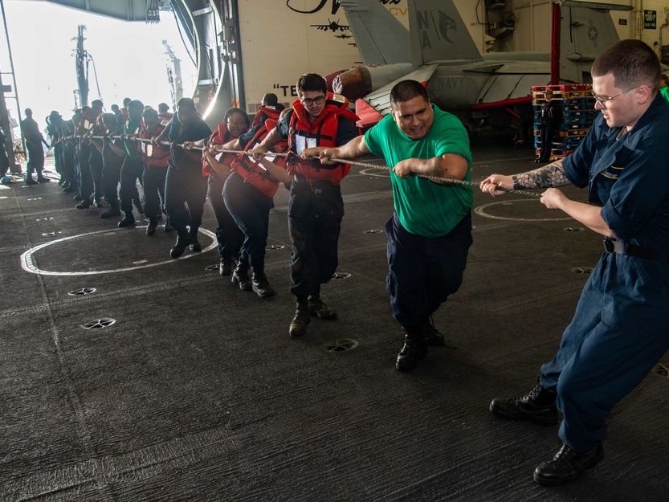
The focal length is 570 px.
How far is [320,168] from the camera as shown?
14.6 feet

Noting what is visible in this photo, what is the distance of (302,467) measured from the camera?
109 inches

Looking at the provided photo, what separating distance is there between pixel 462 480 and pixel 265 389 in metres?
1.44

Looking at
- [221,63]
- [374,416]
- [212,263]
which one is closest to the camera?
[374,416]

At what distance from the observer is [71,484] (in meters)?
2.71

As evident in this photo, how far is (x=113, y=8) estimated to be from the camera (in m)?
28.7

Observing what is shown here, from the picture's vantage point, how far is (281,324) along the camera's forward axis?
4.75 metres

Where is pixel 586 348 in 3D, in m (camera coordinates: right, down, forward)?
(1.05, 0.41, 2.37)

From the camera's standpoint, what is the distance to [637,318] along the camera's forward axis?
225 centimetres

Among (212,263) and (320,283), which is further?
(212,263)

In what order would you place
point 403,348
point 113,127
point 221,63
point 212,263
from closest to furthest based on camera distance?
point 403,348, point 212,263, point 113,127, point 221,63

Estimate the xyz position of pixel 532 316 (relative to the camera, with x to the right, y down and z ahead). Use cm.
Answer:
(159, 53, 455)

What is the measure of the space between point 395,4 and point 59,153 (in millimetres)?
15287

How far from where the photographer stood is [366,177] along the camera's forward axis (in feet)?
47.0

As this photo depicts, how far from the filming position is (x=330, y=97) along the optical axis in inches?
183

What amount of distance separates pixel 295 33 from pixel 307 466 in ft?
70.6

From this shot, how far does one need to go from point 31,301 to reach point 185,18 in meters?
22.9

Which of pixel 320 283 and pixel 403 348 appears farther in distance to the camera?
pixel 320 283

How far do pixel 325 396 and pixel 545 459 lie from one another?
130cm

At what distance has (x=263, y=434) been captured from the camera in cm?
308

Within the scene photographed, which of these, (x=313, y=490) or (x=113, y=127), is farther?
(x=113, y=127)

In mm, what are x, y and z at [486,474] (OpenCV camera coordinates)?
(710, 1044, 2653)

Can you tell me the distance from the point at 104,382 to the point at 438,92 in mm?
17760
